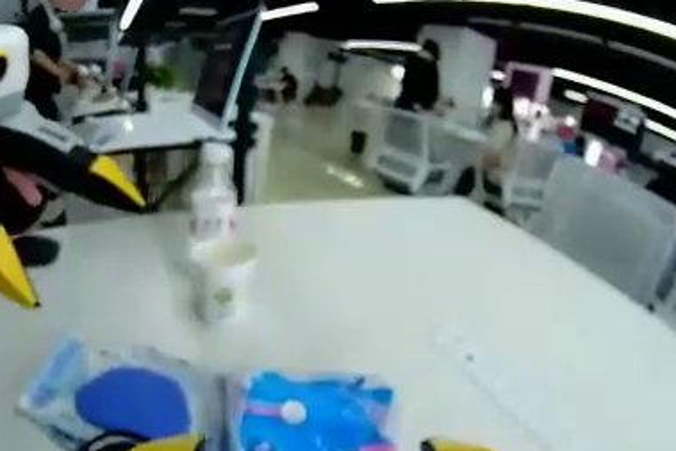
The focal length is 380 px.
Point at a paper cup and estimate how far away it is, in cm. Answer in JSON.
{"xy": [225, 261], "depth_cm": 38.5}
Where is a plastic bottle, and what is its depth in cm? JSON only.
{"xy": [213, 193], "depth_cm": 43.6}
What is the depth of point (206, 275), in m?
0.38
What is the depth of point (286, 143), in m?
4.56
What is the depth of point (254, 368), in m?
0.36
